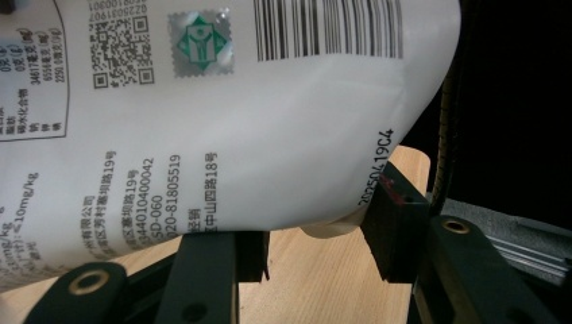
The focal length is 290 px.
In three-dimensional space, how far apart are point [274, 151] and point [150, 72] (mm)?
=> 32
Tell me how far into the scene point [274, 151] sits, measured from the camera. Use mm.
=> 62
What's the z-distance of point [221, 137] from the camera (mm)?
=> 62
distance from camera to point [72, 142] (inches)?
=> 2.5
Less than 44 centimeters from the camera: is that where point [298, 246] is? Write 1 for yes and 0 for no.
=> 1
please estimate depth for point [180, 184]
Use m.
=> 0.061
